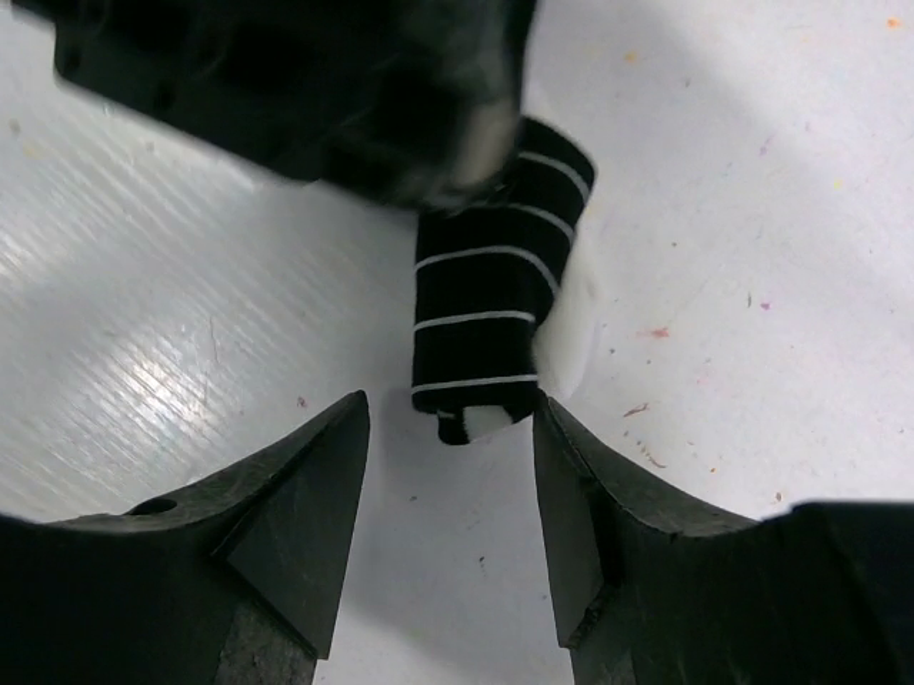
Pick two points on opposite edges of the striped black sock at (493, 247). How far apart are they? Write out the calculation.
Real span ≈ 8.7 cm
Edge pixels: (442, 439), (528, 120)
Span in pixels = √((528 - 442)² + (439 - 120)²) = 330 px
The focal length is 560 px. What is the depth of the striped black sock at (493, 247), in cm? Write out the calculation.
Distance from the camera = focal length · real span / span in pixels = 560 · 8.7 / 330 = 14.8 cm
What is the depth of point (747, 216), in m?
0.20
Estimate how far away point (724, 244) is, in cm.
19.3
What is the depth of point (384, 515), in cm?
17.0
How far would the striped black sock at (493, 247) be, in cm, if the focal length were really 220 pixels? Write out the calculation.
Distance from the camera = focal length · real span / span in pixels = 220 · 8.7 / 330 = 5.8 cm
